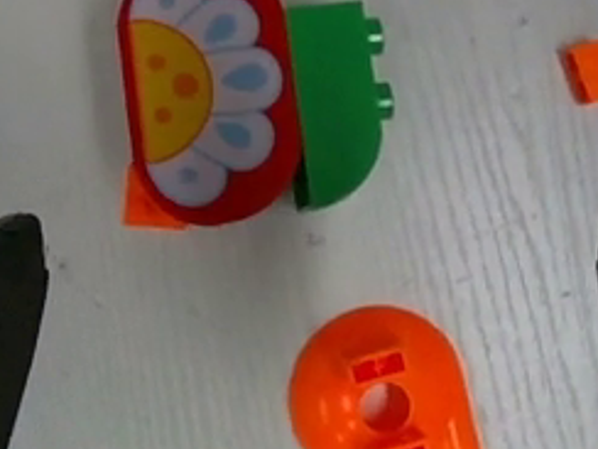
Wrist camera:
<question>Would pushing the tiny orange brick near (x=594, y=72) toward the green brick near (x=339, y=104) send it rightward in this image?</question>
<answer>no</answer>
<question>After rotating the frame by 180°, which direction from the green brick near (x=339, y=104), left or right, would you look to find the tiny orange brick near (x=594, y=72)?</question>
<answer>left</answer>
